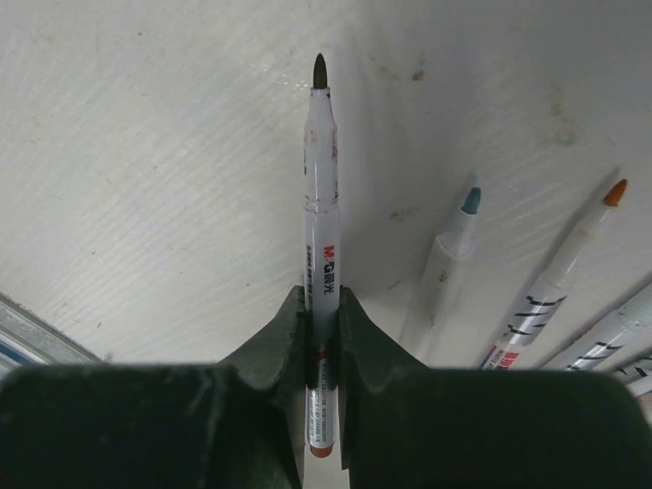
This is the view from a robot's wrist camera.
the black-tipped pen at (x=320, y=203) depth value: 102 mm
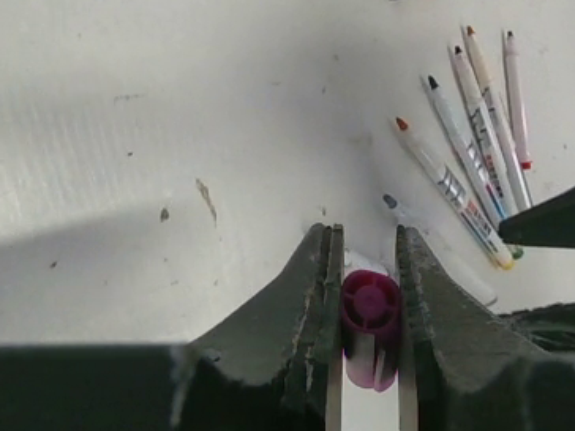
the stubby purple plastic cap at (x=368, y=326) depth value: 116 mm
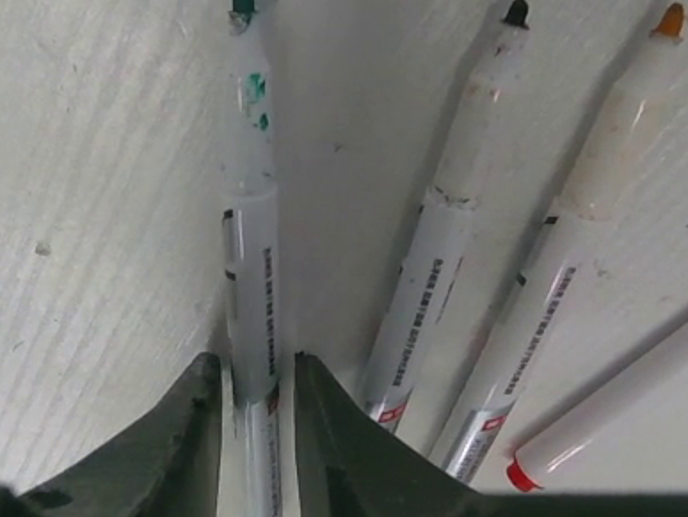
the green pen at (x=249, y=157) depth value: 120 mm
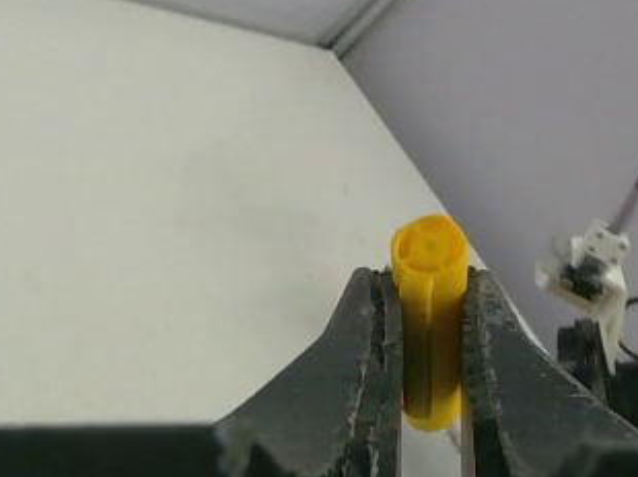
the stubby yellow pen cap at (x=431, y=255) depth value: 125 mm
